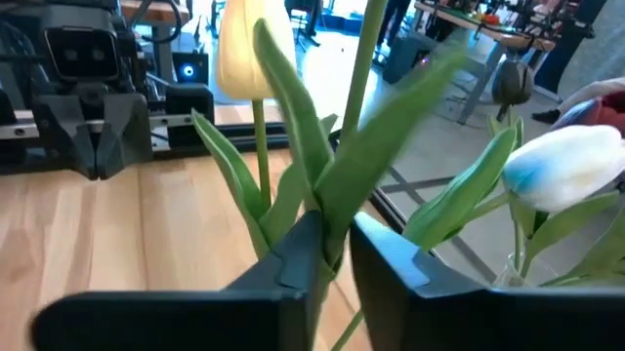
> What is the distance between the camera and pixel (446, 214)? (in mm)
It's 149 mm away.
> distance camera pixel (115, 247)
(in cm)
Close to 38.4 cm.
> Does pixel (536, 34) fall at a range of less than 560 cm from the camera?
yes
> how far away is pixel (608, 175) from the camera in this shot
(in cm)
It's about 13.7 cm away.
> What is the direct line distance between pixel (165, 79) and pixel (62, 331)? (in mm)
Roughly 1616 mm in a straight line.
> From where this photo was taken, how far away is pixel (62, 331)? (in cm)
It's 3.4 cm away.
